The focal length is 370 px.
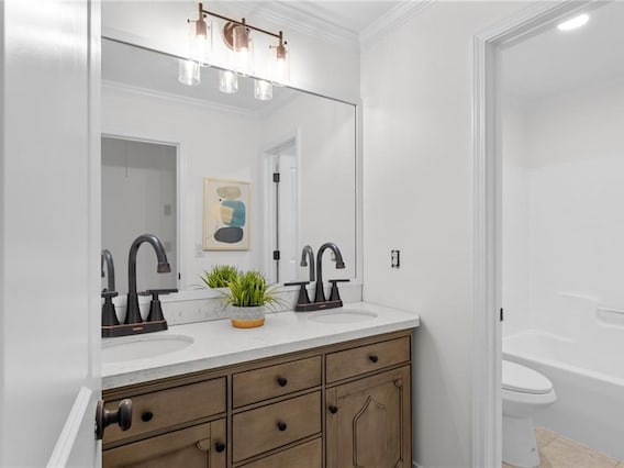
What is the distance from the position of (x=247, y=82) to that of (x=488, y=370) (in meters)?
1.77

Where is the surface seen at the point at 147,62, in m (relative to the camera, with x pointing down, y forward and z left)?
(-0.76, 1.66, 0.72)

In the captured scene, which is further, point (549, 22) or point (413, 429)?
point (413, 429)

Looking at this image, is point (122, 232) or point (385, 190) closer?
point (122, 232)

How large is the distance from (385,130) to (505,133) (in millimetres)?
1608

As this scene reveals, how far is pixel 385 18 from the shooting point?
200 cm

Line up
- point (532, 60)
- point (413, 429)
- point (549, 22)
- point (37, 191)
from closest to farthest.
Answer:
point (37, 191) → point (549, 22) → point (413, 429) → point (532, 60)

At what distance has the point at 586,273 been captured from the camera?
9.33ft

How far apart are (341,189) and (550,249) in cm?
209

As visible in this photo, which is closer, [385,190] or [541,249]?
[385,190]

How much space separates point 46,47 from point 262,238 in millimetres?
1608

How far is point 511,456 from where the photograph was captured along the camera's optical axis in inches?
79.4

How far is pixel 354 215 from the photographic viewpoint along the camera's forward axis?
87.2 inches

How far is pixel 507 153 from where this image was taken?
3.09m

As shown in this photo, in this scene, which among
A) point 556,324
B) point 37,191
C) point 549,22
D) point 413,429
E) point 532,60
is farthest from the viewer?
point 556,324

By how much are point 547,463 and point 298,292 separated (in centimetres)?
169

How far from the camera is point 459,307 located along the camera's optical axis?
1.64m

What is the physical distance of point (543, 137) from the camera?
3.09 metres

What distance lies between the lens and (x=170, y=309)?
1681 millimetres

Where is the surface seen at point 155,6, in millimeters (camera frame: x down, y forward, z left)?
(-1000, 1646, 685)

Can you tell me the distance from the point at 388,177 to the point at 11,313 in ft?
6.24

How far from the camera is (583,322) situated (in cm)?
285

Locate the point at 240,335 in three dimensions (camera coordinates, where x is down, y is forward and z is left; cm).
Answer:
(41, 150, 29)
